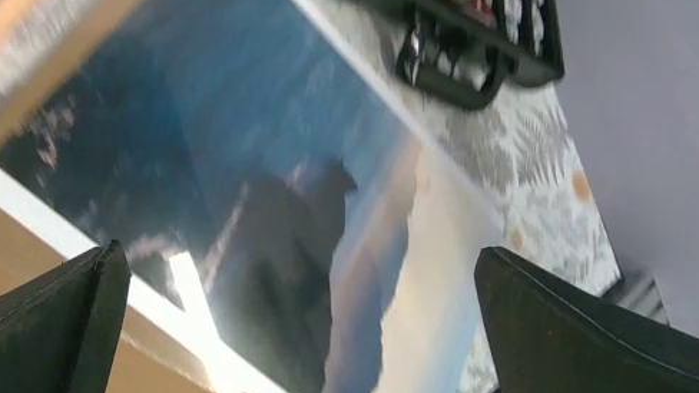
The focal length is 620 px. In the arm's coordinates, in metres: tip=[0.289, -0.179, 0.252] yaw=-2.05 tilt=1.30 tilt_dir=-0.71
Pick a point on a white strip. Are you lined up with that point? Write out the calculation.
White strip: pixel (5, 191)
Where the gripper would land if lowered straight down: (23, 330)
Gap right in the image: about -0.022 m
Gap up in the image: about 0.072 m
Image right, in the arm's axes = (cos(yaw), sin(yaw)) = (cos(-2.05), sin(-2.05)) = (-0.461, -0.887)
Image up, in the arm's axes = (-sin(yaw), cos(yaw)) = (0.887, -0.461)
Move = gap right * image right + gap up * image up = -0.022 * (-0.461, -0.887) + 0.072 * (0.887, -0.461) = (0.074, -0.014) m
New position = tip + move = (0.289, -0.179) + (0.074, -0.014) = (0.363, -0.193) m
Length of the move = sqrt(0.074^2 + (-0.014)^2) = 0.075 m
Lined up (within 0.02 m)? 0.075 >= 0.02, so no
